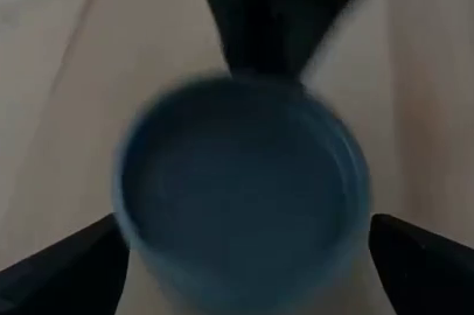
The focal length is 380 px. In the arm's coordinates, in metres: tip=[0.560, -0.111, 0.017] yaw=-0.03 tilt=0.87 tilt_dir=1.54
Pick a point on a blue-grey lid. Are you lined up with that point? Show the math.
Blue-grey lid: pixel (244, 195)
Where the gripper would land, going straight down: (258, 230)
Offset right in the picture ≈ -0.004 m
Offset up in the picture ≈ 0.005 m
Picture right, in the arm's axes = (cos(yaw), sin(yaw)) = (cos(-0.03), sin(-0.03)) = (1.000, -0.030)
Picture up, in the arm's axes = (-sin(yaw), cos(yaw)) = (0.030, 1.000)
Move = offset right · picture right + offset up · picture up = -0.004 · (1.000, -0.030) + 0.005 · (0.030, 1.000) = (-0.004, 0.005) m
Target = tip + move = (0.560, -0.111) + (-0.004, 0.005) = (0.556, -0.106) m
Distance to move = √((-0.004)² + 0.005²) = 0.006 m
Lined up (within 0.02 m)? 0.006 < 0.02, so yes
